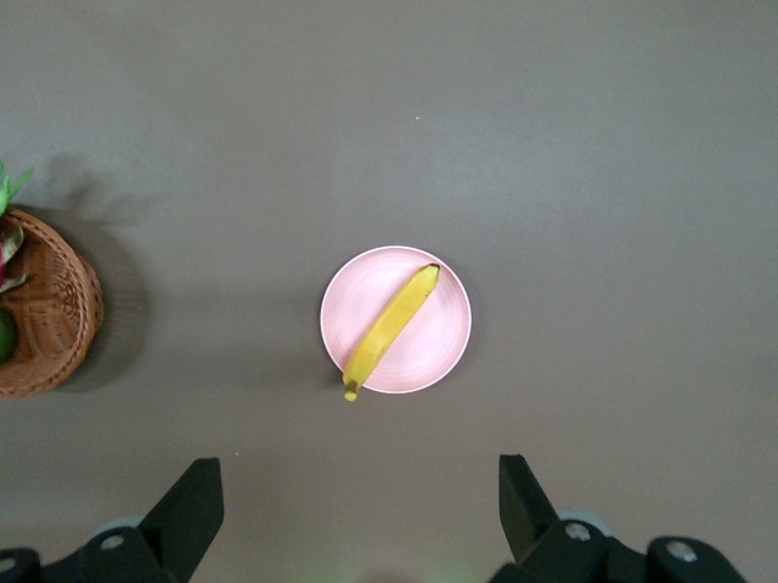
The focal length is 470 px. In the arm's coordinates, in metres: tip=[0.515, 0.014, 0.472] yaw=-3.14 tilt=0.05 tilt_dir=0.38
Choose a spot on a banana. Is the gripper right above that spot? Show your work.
Banana: at (404, 306)
Where the gripper would land: (395, 291)
Offset right in the picture ≈ 0.012 m
Offset up in the picture ≈ -0.015 m
Picture right, in the arm's axes = (cos(yaw), sin(yaw)) = (cos(-3.14), sin(-3.14)) = (-1.000, -0.002)
Picture up, in the arm's axes = (-sin(yaw), cos(yaw)) = (0.002, -1.000)
Move = offset right × picture right + offset up × picture up = 0.012 × (-1.000, -0.002) + (-0.015) × (0.002, -1.000) = (-0.012, 0.015) m
New position = tip + move = (0.515, 0.014) + (-0.012, 0.015) = (0.503, 0.029) m
Distance to move = √((-0.012)² + 0.015²) = 0.019 m
Lined up (within 0.02 m)? 0.019 < 0.02, so yes
